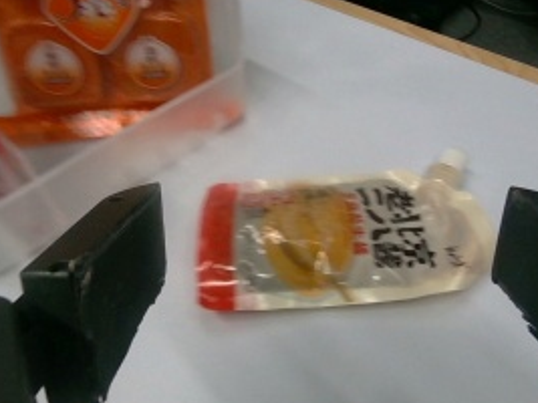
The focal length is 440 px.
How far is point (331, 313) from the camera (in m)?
0.226
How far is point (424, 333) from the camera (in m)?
0.216
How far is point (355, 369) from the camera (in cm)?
20.6
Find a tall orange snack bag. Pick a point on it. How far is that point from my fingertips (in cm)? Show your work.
Where the fingertips would meet: pixel (319, 216), depth ≈ 11.2 cm
Tall orange snack bag: pixel (97, 11), depth ≈ 29.2 cm
Forward = object depth - fingertip depth = 29.2 - 11.2 = 18.0 cm
Right of the fingertips ≈ -13.5 cm
Down from the fingertips ≈ -12.7 cm
Distance = √(forward² + right² + down²) = √(18.0² + (-13.5)² + (-12.7)²) = 25.8 cm
